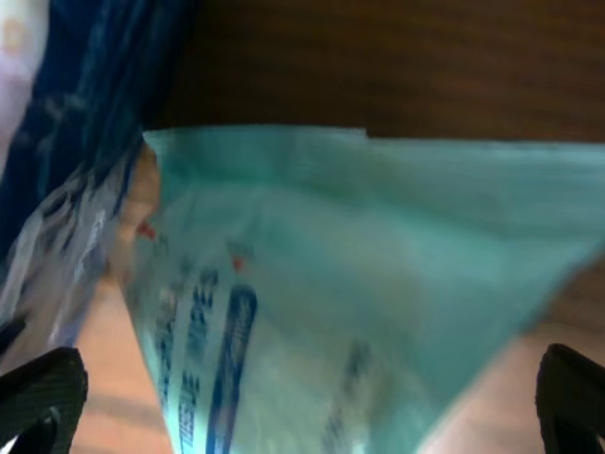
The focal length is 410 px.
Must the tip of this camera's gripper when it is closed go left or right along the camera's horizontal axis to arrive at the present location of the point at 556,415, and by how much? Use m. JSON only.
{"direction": "right", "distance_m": 0.053}

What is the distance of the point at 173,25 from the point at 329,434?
0.079 meters

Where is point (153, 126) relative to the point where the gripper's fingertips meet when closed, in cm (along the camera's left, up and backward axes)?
(3.0, 5.8, -0.2)

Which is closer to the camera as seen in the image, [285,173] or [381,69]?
[285,173]

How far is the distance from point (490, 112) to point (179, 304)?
3.02 inches

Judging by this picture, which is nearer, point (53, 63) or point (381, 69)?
point (53, 63)

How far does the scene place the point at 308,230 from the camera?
0.199 feet

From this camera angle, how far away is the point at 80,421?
82 mm

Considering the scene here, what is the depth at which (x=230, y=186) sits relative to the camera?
0.072 m

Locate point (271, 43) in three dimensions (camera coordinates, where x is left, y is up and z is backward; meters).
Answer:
(0.007, 0.040, -0.090)

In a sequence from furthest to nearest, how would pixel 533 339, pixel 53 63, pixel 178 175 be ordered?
pixel 533 339, pixel 178 175, pixel 53 63

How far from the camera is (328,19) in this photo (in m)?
0.087

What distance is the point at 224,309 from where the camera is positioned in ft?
0.202

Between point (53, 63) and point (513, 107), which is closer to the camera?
point (53, 63)

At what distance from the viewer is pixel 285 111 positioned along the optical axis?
0.310 feet

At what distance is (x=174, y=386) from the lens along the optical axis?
0.072m

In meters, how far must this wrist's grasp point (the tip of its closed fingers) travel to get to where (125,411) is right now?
0.071

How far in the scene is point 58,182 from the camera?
0.214ft

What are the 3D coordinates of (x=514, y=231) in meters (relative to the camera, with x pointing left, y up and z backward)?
(-0.026, -0.001, -0.051)

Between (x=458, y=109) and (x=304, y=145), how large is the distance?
4.5cm

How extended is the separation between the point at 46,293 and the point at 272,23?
7.5cm

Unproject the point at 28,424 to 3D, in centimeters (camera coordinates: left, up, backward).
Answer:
(4.5, -3.3, -6.5)

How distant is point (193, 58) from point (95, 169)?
3.5 cm

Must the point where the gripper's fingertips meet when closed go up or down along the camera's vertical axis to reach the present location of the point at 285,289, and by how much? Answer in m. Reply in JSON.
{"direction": "up", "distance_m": 0.025}

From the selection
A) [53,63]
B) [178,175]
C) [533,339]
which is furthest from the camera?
[533,339]

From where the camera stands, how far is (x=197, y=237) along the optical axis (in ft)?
0.223
